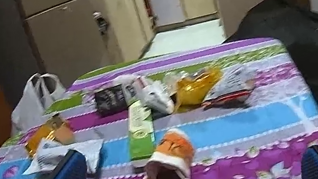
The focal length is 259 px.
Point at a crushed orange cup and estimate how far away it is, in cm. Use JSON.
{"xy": [173, 152], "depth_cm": 28.8}
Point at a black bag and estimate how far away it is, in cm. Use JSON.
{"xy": [281, 25], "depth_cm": 136.3}
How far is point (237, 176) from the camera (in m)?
0.27
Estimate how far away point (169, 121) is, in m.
0.41
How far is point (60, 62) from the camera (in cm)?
108.7
